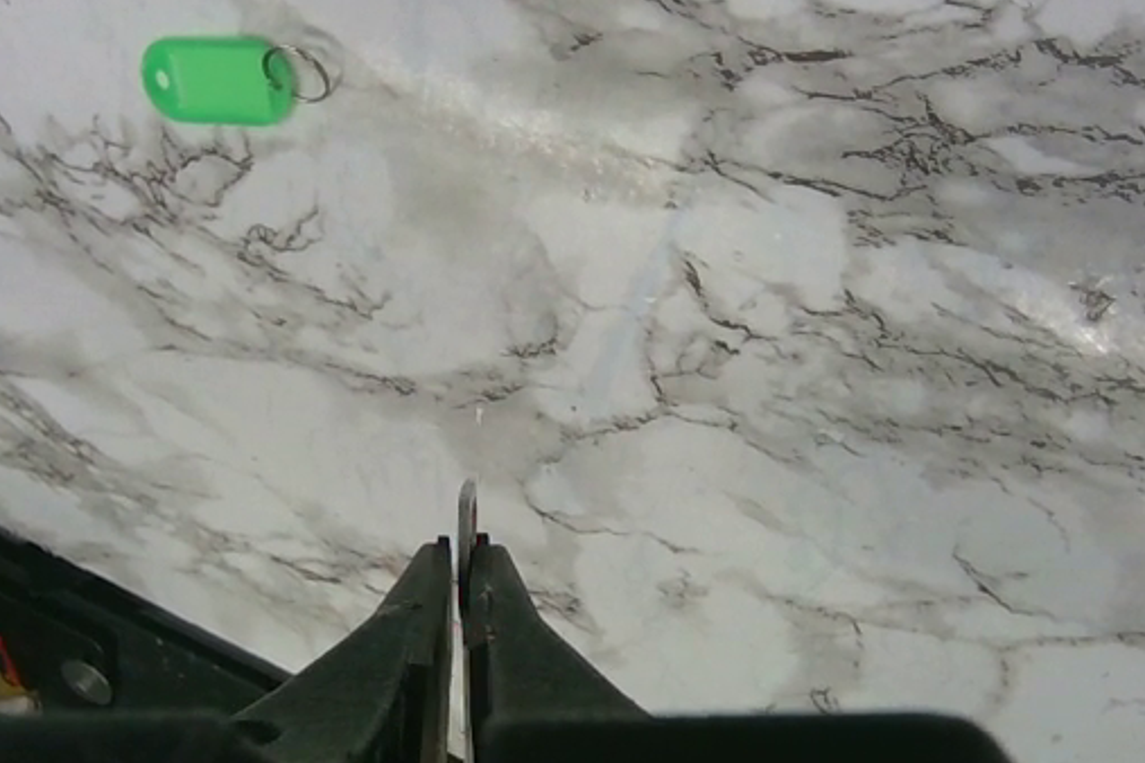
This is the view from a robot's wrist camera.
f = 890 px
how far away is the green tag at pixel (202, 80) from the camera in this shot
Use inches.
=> Roughly 9.6 in from the viewpoint.
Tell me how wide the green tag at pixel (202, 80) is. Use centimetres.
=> Around 2.2 cm across.
